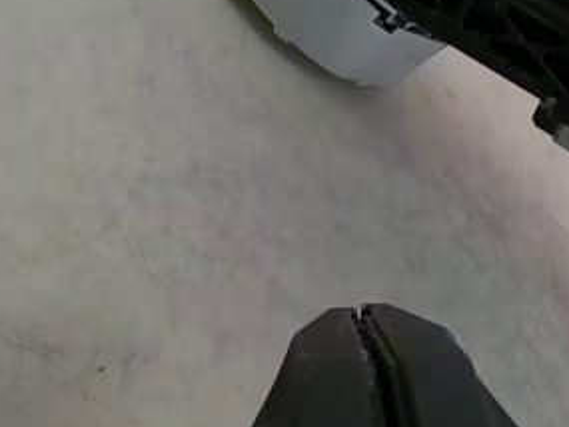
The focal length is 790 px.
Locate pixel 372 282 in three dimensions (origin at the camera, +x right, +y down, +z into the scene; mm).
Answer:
(23, 18, 204)

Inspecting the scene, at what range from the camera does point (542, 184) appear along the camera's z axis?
0.318m

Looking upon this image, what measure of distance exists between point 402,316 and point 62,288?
7.3cm

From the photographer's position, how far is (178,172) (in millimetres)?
175

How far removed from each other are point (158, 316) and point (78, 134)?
0.135 feet

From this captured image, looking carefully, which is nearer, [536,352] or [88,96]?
[88,96]

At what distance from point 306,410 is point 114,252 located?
0.089m

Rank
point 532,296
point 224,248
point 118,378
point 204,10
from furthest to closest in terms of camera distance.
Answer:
1. point 532,296
2. point 204,10
3. point 224,248
4. point 118,378

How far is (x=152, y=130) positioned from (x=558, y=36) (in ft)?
0.330

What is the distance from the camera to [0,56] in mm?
157

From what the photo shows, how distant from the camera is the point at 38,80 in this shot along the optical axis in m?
0.160

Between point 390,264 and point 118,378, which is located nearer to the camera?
point 118,378

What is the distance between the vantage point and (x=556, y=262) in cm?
29.1

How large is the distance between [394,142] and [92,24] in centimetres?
10.7

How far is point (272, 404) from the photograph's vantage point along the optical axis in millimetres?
76

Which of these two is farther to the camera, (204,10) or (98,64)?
(204,10)

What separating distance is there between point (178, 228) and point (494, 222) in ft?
0.466

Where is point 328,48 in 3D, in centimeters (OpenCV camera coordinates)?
(1.3, -4.7, 22.8)

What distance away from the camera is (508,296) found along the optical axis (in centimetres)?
25.3

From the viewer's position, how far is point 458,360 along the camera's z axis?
0.078 metres

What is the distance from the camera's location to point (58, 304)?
137 mm

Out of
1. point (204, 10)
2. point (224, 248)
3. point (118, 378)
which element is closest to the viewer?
point (118, 378)

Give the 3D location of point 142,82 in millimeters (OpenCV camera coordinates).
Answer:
(-32, -30, 182)
